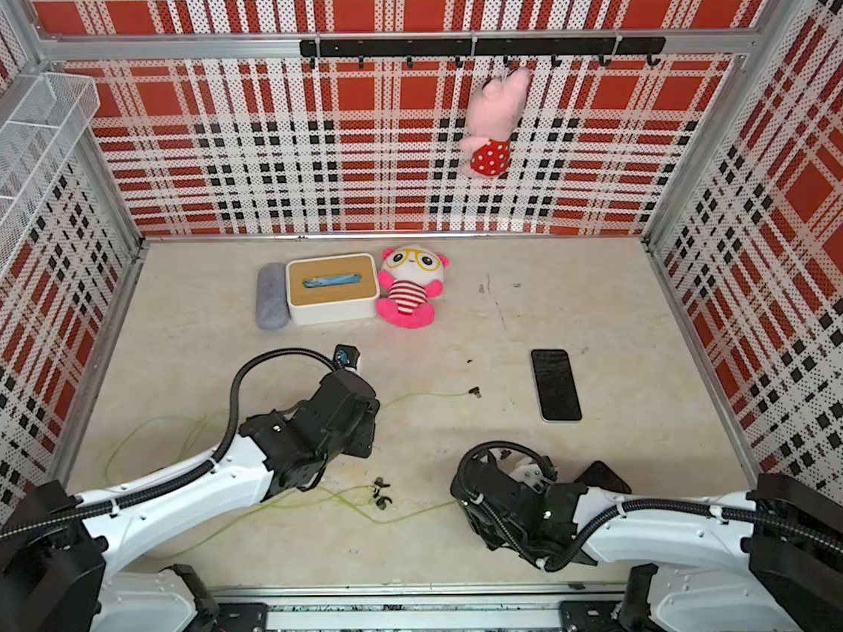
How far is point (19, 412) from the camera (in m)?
0.882
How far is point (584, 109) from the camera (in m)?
1.042
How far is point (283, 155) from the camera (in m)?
1.125
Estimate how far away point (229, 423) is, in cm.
58.0
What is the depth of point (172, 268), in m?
1.196
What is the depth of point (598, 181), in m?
1.175
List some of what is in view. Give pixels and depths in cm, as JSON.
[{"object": "white-edged smartphone", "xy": [546, 363], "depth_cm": 99.4}, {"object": "grey oval pad", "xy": [273, 312], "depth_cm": 107.0}, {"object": "pink pig plush hanging", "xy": [495, 106], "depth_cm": 92.7}, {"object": "pink owl plush toy", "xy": [412, 276], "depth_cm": 108.1}, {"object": "black hook rail", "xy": [356, 49], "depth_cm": 90.1}]
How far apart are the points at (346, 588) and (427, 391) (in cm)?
34.6
